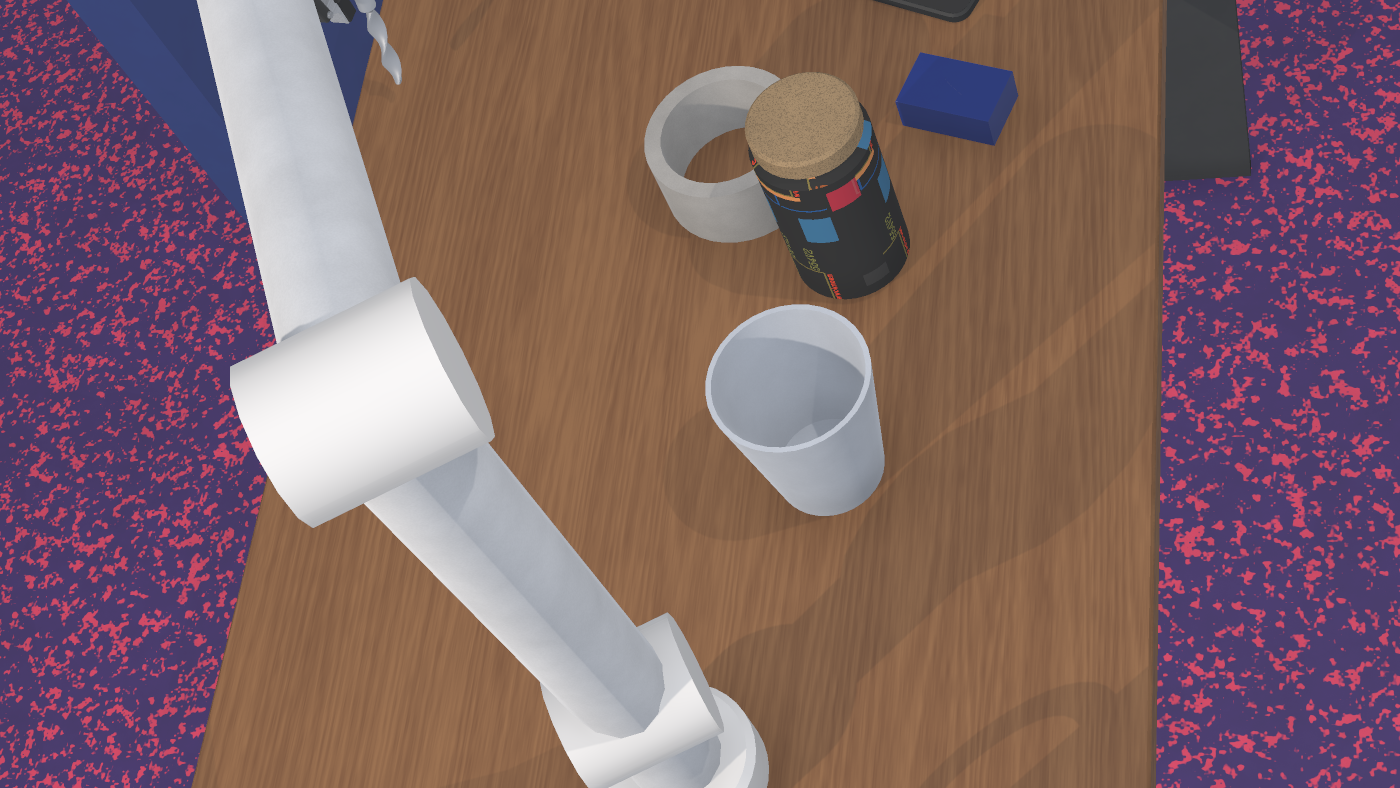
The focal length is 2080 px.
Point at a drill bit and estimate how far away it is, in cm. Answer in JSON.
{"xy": [380, 34], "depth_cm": 133.8}
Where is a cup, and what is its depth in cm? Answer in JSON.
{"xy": [799, 400], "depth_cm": 115.8}
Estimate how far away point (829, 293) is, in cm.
120.7
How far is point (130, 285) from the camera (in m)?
2.597
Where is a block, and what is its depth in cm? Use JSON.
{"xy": [957, 98], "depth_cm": 123.4}
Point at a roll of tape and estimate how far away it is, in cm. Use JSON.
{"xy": [692, 129], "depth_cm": 128.4}
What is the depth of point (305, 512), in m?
0.697
